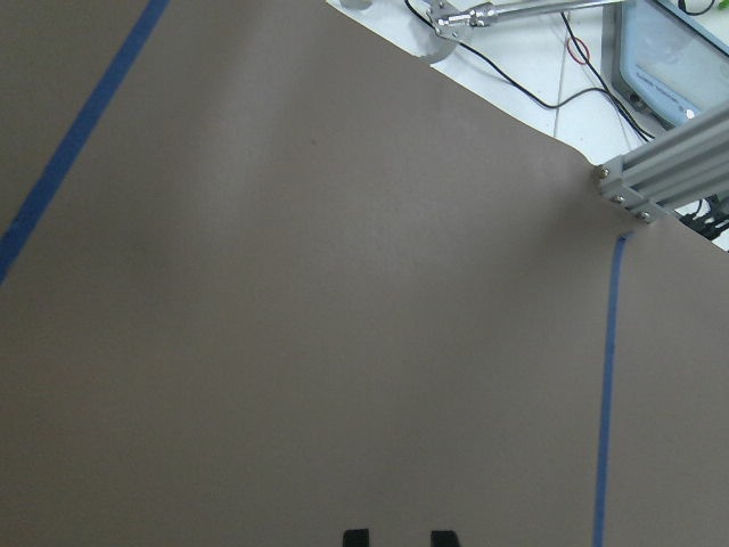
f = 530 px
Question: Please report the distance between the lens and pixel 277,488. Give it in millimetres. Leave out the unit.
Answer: 276

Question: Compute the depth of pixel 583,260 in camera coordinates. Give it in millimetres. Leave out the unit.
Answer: 432

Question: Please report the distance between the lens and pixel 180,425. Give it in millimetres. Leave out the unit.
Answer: 264

